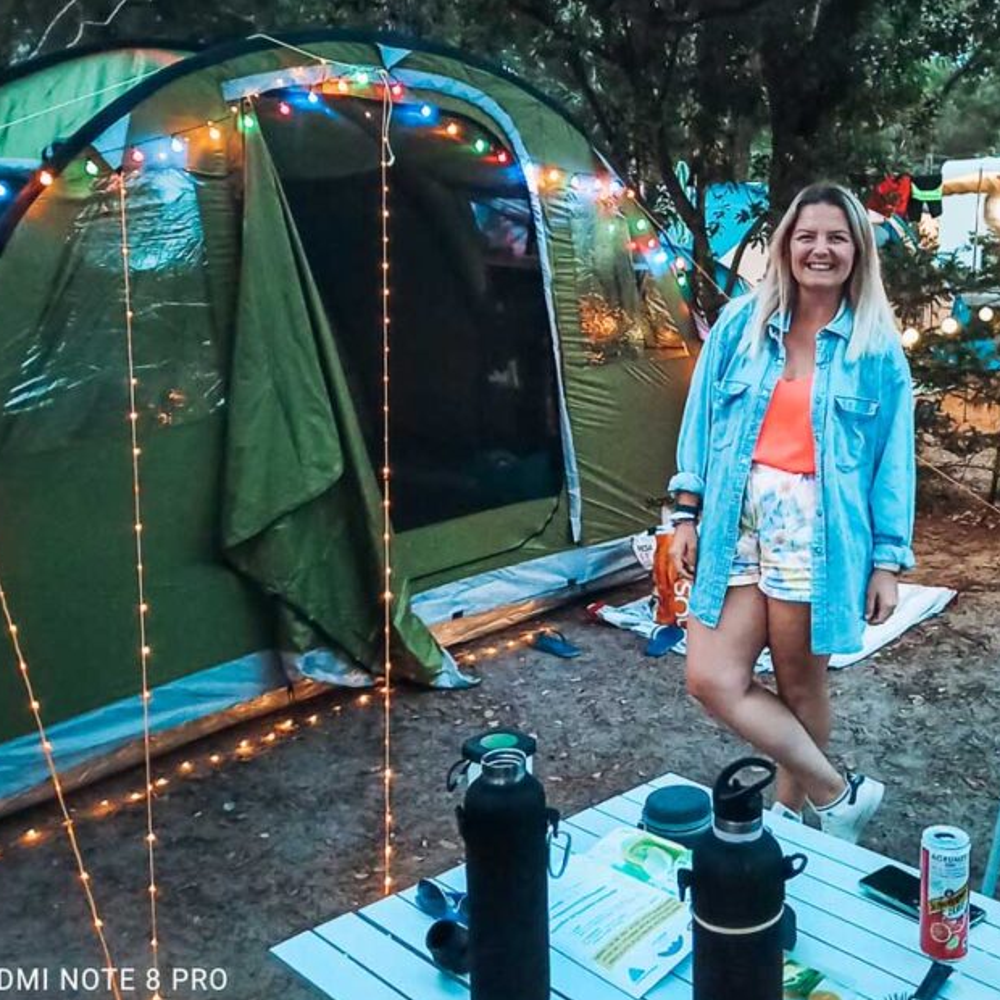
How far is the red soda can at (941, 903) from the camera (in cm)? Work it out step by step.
Edge pixels: (945, 825), (944, 963)
Physical span parallel to the image plane ≈ 21.2 cm
Span in pixels = sqrt((945 - 944)^2 + (963 - 825)^2) = 138 px
Focal length ≈ 1230 px
Distance = focal length * physical span / span in pixels = 1230 * 21.2 / 138 = 189.0 cm
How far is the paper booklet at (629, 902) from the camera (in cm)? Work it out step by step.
Edge pixels: (635, 828), (635, 998)
Physical span parallel to the image plane ≈ 27.8 cm
Span in pixels = 998 - 828 = 170 px
Distance = focal length * physical span / span in pixels = 1230 * 27.8 / 170 = 201.1 cm
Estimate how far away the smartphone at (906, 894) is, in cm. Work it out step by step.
Edge pixels: (870, 872), (975, 924)
Physical span parallel to the image plane ≈ 19.9 cm
Span in pixels = sqrt((975 - 870)^2 + (924 - 872)^2) = 117 px
Distance = focal length * physical span / span in pixels = 1230 * 19.9 / 117 = 209.2 cm
